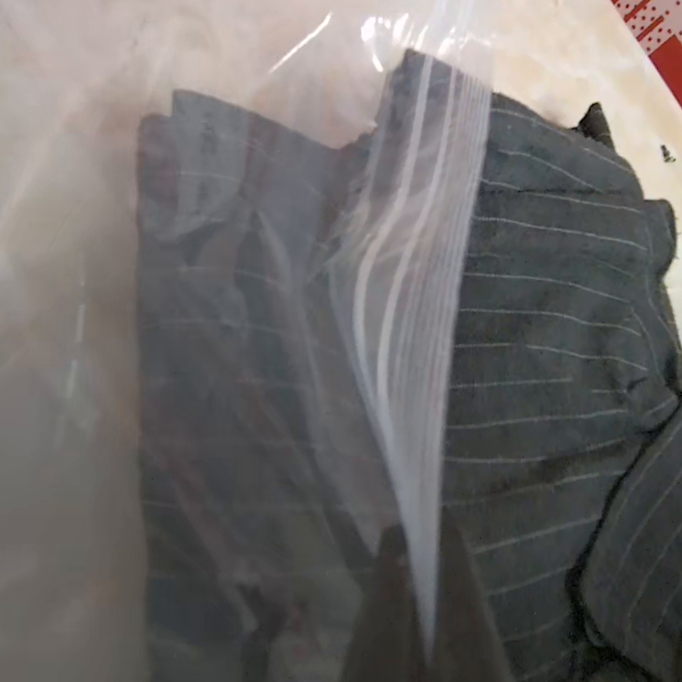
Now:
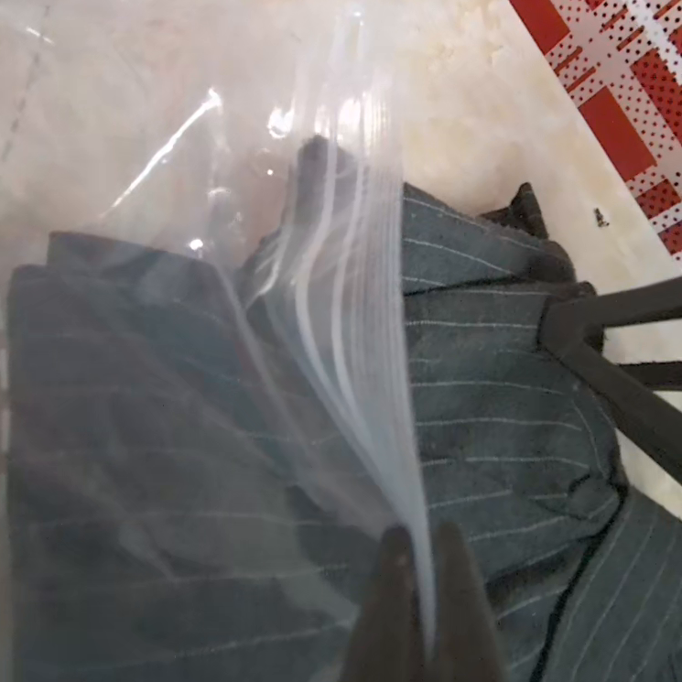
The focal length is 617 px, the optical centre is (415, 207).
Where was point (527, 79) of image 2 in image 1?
[595, 22]
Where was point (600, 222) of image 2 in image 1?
[666, 158]
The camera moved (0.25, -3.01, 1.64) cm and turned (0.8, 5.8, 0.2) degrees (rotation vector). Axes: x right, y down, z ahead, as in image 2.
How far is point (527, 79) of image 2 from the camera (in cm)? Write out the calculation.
Match in image 1: (595, 22)
Lens distortion: small, but non-square pixels can throw off triangulation
Depth by eye ≈ 37.4 cm
